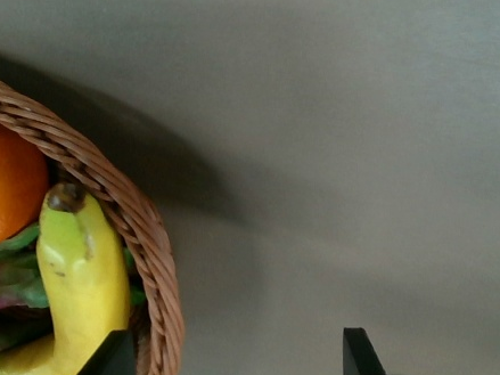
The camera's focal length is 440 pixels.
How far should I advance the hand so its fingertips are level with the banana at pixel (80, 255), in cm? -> Still 3.3 cm.
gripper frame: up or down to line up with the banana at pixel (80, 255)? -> It's up in the gripper's frame.
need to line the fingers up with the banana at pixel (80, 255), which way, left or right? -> Left, that's it.
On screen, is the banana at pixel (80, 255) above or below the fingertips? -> The banana at pixel (80, 255) appears above the fingertips in the 2D image.
